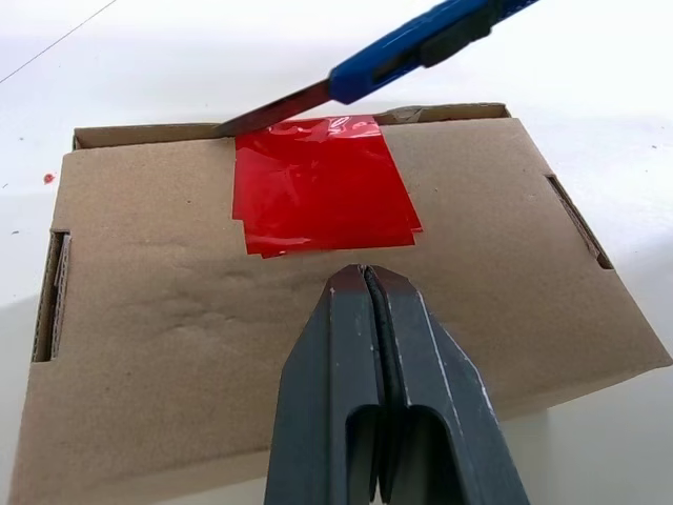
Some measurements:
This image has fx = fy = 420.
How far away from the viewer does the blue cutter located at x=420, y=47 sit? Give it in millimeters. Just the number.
111
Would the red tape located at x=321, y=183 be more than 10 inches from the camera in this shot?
nope
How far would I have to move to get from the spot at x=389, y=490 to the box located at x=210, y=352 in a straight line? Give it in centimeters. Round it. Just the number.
5
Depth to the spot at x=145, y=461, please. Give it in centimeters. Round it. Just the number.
8
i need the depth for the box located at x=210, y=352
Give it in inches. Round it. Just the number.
4
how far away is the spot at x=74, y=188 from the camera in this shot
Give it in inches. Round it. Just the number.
5
